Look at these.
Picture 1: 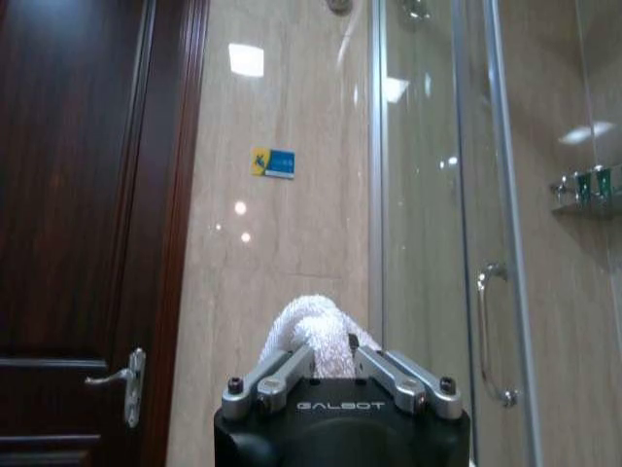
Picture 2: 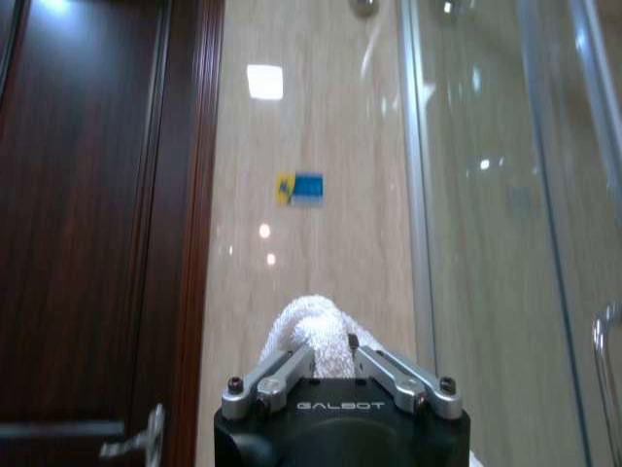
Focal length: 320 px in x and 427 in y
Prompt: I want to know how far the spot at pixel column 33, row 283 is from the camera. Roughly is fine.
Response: About 83 cm from the camera.

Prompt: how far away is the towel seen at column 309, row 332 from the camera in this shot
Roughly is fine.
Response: 18 cm, roughly.

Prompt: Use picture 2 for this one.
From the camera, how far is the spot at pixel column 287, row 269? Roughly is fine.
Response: About 79 cm.

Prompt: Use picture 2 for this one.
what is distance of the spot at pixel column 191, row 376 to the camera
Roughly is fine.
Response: I'd estimate 71 cm.

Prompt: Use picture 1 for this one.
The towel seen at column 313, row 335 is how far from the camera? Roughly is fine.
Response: Approximately 18 cm.

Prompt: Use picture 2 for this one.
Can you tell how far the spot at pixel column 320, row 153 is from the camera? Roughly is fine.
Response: 86 cm or so.

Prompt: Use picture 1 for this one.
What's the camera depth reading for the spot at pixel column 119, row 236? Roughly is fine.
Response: I'd say 92 cm.

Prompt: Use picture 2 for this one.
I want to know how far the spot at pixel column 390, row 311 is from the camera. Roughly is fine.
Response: I'd estimate 79 cm.

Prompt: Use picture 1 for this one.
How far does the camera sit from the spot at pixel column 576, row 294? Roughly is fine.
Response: About 101 cm.

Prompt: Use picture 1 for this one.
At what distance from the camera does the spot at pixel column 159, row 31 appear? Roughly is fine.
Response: Maybe 100 cm.

